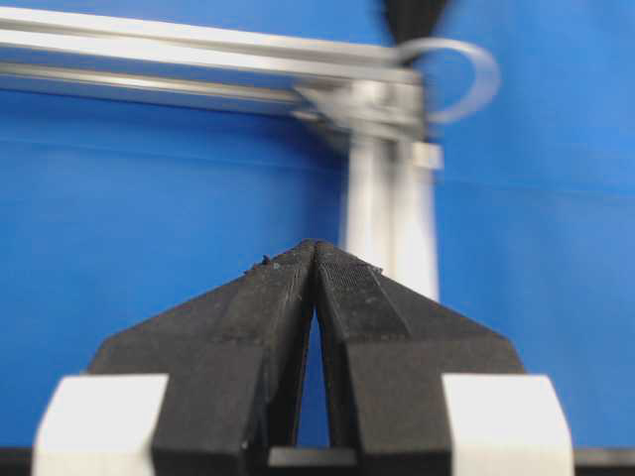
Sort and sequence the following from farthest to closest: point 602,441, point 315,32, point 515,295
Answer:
point 315,32
point 515,295
point 602,441

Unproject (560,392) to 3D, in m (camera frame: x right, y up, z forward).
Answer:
(0.100, -0.063, 0.249)

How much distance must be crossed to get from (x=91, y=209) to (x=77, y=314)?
53 mm

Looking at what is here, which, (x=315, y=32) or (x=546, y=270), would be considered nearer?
(x=546, y=270)

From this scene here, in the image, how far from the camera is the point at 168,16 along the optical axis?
36.8 centimetres

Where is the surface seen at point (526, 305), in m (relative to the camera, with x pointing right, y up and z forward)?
(0.095, -0.031, 0.272)

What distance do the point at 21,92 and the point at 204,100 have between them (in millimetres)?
93

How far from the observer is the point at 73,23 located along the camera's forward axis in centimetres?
31.3

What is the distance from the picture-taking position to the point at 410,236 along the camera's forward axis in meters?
0.257

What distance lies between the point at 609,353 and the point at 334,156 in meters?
0.152

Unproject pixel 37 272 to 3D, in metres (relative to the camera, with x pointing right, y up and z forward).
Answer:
(-0.109, -0.016, 0.256)

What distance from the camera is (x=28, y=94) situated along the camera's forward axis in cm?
31.8

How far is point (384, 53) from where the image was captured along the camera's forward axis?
31.9 cm

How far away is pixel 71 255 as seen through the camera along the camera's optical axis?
26.2 centimetres

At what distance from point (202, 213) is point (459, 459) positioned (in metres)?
0.232

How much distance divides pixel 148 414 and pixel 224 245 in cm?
21.0

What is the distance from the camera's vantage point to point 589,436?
0.783 feet

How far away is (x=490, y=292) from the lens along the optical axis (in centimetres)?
27.4

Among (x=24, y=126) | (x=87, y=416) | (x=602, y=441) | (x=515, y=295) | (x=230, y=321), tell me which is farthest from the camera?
(x=24, y=126)

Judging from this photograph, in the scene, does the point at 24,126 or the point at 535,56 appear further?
the point at 535,56

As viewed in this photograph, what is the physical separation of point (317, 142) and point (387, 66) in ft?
0.166

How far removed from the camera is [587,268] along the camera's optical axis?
28.8cm
